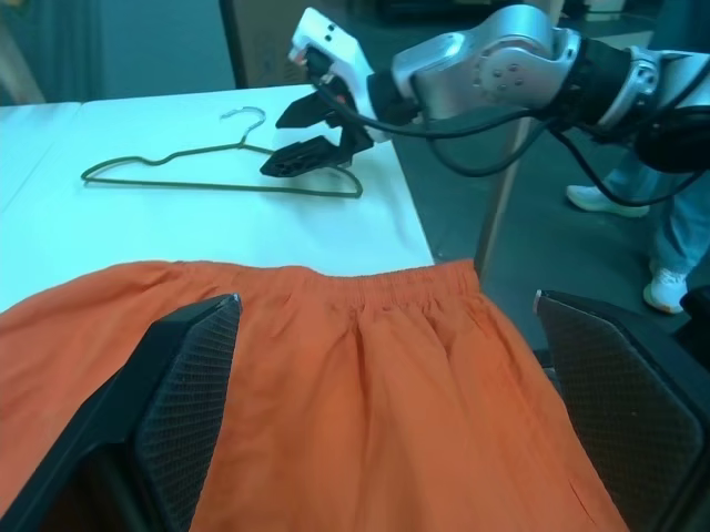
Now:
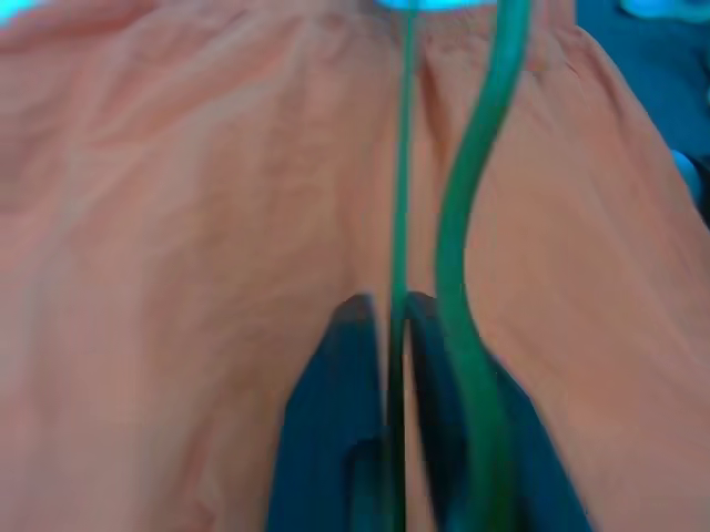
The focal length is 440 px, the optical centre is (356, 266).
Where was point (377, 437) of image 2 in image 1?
on the gripper
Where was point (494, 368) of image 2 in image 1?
on the gripper
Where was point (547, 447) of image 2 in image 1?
on the gripper
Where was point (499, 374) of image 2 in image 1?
on the gripper
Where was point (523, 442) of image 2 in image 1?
on the gripper
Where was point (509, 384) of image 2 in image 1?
on the gripper
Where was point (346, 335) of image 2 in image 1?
on the gripper
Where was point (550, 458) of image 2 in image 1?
on the gripper
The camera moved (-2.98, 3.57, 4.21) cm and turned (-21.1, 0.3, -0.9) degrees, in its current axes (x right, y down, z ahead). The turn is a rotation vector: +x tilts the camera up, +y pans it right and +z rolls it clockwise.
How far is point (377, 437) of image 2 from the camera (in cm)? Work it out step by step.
Match in image 1: it moves with the camera, so can't triangulate
Estimated depth ≈ 6.2 cm
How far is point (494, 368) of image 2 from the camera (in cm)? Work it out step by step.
Match in image 1: it moves with the camera, so can't triangulate
Estimated depth ≈ 7.2 cm
